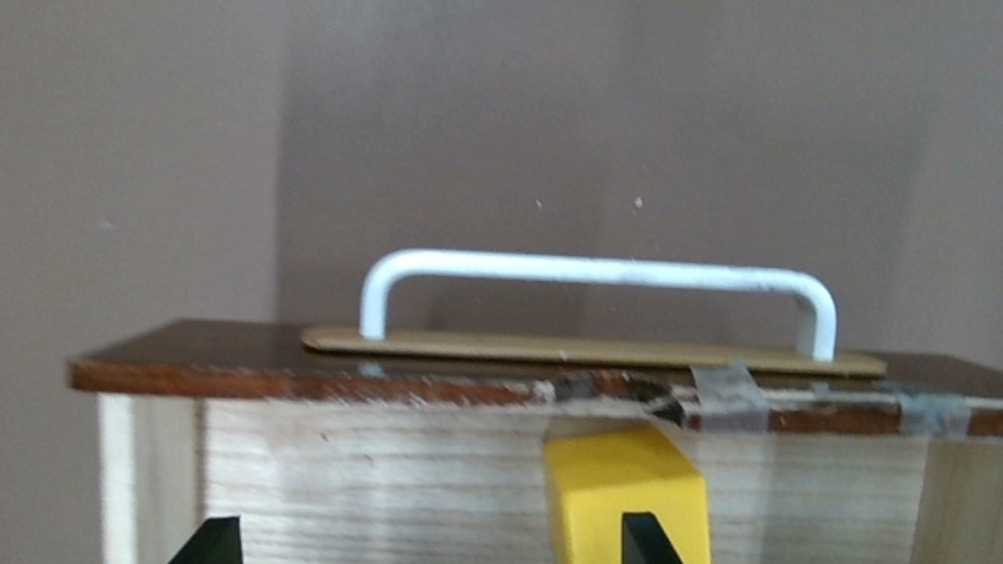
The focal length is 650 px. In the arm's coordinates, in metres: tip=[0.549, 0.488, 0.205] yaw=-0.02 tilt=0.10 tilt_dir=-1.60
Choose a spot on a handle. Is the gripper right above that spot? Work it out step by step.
Handle: at (815, 341)
Spot straight below the gripper: (452, 319)
Offset right in the image ~ 0.132 m
Offset up in the image ~ 0.027 m, ignoring height (the point only appears below the landing spot because of the viewpoint)
Image right, in the arm's axes = (cos(yaw), sin(yaw)) = (cos(-0.02), sin(-0.02)) = (1.000, -0.020)
Image up, in the arm's axes = (-sin(yaw), cos(yaw)) = (0.020, 1.000)
Move = offset right * image right + offset up * image up = 0.132 * (1.000, -0.020) + 0.027 * (0.020, 1.000) = (0.133, 0.024) m
New position = tip + move = (0.549, 0.488) + (0.133, 0.024) = (0.682, 0.512) m
Distance to move = sqrt(0.133**2 + 0.024**2) = 0.135 m
Lined up (within 0.02 m)? 0.135 >= 0.02, so no
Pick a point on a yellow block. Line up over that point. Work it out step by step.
Yellow block: at (609, 474)
Spot straight below the gripper: (452, 319)
Offset right in the image ~ 0.057 m
Offset up in the image ~ -0.015 m
Image right, in the arm's axes = (cos(yaw), sin(yaw)) = (cos(-0.02), sin(-0.02)) = (1.000, -0.020)
Image up, in the arm's axes = (-sin(yaw), cos(yaw)) = (0.020, 1.000)
Move = offset right * image right + offset up * image up = 0.057 * (1.000, -0.020) + (-0.015) * (0.020, 1.000) = (0.057, -0.016) m
New position = tip + move = (0.549, 0.488) + (0.057, -0.016) = (0.606, 0.472) m
Distance to move = sqrt(0.057**2 + (-0.016)**2) = 0.059 m
Lined up to begin with (within 0.02 m)? 0.059 >= 0.02, so no
